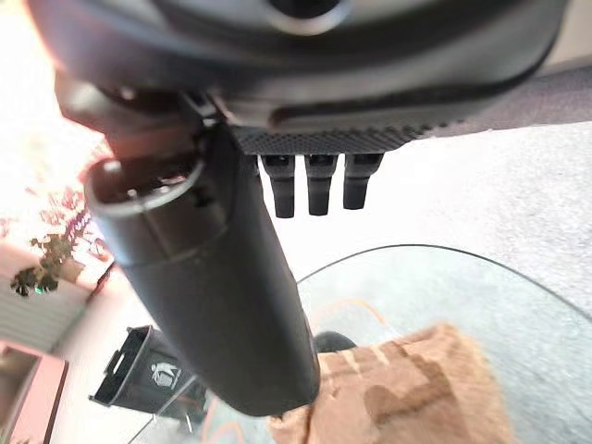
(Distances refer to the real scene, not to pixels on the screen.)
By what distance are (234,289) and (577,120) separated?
3.183ft

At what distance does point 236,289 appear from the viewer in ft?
0.222

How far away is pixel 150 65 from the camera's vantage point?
46 millimetres

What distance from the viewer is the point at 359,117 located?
0.204 feet

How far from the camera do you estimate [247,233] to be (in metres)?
0.066

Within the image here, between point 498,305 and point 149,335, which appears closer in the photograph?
point 498,305

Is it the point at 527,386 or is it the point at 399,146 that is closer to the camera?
the point at 399,146

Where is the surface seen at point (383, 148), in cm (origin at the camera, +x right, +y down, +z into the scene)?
(2.7, -2.5, 8.4)

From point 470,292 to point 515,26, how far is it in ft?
2.282

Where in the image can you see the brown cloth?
(416, 389)

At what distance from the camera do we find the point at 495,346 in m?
0.534

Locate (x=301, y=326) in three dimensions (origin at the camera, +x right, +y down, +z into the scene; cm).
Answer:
(0.2, 3.2, 9.2)

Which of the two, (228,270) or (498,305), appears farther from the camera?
(498,305)

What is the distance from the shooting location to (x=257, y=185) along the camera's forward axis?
72 millimetres

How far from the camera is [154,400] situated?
0.849 meters

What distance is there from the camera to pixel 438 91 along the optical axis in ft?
0.198

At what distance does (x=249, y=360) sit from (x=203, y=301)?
0.091 feet

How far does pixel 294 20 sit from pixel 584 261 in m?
0.721
